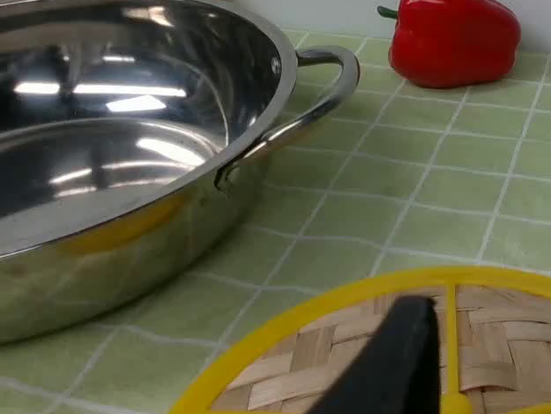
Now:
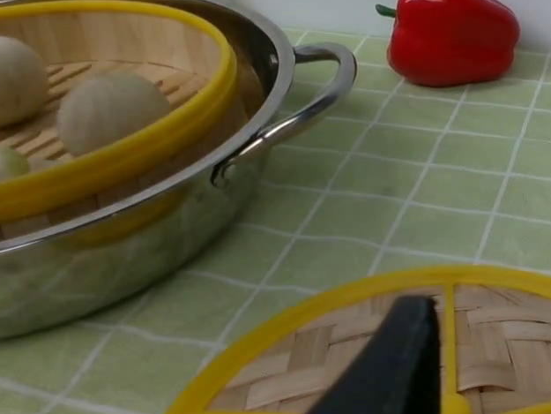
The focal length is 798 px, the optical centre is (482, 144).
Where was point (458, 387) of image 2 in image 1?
[460, 387]
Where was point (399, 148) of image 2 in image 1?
[401, 150]
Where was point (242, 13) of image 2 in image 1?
[244, 16]
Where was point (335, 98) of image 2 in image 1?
[338, 101]
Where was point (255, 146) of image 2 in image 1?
[258, 150]
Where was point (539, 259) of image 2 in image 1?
[540, 261]
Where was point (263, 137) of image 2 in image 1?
[266, 140]
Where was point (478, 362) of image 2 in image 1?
[480, 362]
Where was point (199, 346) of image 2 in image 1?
[202, 347]
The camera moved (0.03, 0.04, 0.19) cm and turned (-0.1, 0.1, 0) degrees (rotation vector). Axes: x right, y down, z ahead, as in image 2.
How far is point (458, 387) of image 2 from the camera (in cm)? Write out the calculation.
Match in image 1: (460, 387)
Lens distortion: small
Without the rotation = (460, 387) rotated by (0.1, -0.1, 0) degrees = (459, 385)
Disparity in y = 385 − 387 = -2 px, too small to triangulate
Depth ≈ 28.3 cm
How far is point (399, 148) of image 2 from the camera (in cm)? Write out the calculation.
Match in image 1: (401, 150)
Lens distortion: small
Without the rotation = (401, 150) rotated by (0.1, -0.1, 0) degrees = (400, 149)
Disparity in x = 400 − 399 = 1 px, too small to triangulate
Depth ≈ 47.7 cm
